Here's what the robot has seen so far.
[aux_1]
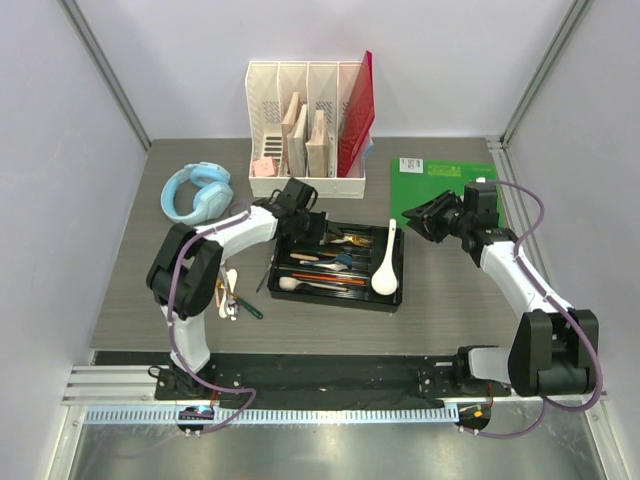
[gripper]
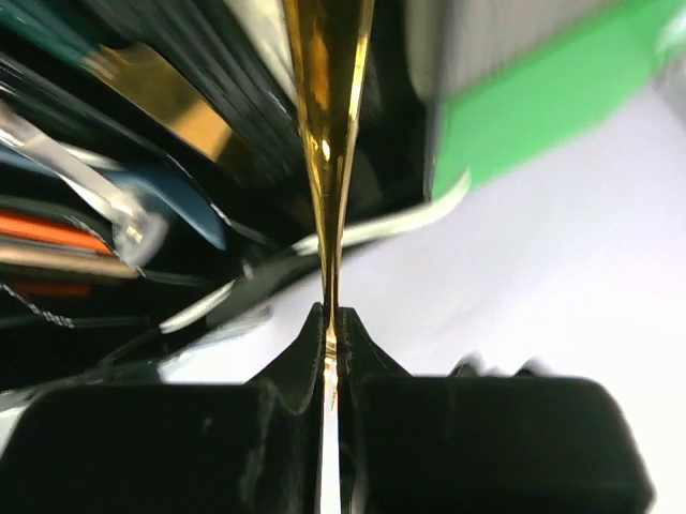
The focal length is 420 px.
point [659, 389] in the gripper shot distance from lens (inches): 23.2
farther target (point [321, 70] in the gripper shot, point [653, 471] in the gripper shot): point [653, 471] in the gripper shot
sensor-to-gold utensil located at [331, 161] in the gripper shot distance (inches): 4.6
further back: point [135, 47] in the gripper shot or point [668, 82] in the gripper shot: point [668, 82] in the gripper shot
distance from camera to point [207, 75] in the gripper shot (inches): 5.3
